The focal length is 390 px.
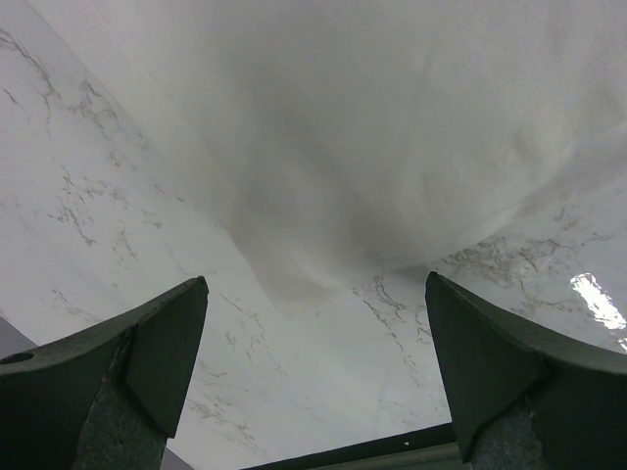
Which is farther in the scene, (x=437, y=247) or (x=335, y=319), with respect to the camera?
(x=335, y=319)

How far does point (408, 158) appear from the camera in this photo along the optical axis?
0.426 feet

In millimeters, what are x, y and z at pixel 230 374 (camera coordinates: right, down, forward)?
(-55, 86, 238)

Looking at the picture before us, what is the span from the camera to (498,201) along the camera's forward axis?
12.8cm

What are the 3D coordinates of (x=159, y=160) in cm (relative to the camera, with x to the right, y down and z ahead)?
(-6.9, -3.3, 16.5)

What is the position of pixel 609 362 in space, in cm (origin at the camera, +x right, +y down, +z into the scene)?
(5.0, 2.2, 6.5)

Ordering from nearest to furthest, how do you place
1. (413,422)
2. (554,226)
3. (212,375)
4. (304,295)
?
1. (554,226)
2. (304,295)
3. (413,422)
4. (212,375)

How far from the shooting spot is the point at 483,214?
0.132 metres

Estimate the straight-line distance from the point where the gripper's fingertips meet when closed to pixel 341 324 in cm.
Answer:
4.3

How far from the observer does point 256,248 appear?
17.4 cm

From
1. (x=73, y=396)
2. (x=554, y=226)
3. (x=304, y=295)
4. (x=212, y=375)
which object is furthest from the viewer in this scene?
(x=212, y=375)

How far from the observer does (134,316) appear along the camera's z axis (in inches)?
3.96

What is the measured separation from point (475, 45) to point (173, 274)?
171mm

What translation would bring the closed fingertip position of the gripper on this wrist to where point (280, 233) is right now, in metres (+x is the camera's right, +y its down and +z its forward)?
(-0.015, -0.020, 0.016)

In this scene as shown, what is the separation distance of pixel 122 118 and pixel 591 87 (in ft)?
0.543

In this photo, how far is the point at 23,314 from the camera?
28.6 cm

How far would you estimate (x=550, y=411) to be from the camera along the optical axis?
0.069 metres

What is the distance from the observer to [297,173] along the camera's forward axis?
0.147m

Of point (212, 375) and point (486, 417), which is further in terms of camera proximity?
point (212, 375)

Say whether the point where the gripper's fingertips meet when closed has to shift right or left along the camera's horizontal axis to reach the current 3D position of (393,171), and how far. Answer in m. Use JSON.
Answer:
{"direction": "right", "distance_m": 0.028}

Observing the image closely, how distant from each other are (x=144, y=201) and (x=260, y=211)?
6.1cm

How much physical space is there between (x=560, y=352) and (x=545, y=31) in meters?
0.082

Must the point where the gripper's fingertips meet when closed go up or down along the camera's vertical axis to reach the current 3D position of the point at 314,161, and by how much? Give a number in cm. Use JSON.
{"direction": "up", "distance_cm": 4.6}

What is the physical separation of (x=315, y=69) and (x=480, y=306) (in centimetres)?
8.9

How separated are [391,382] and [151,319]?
13.5 centimetres

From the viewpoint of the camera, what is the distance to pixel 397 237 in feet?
0.485

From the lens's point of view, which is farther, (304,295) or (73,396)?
(304,295)
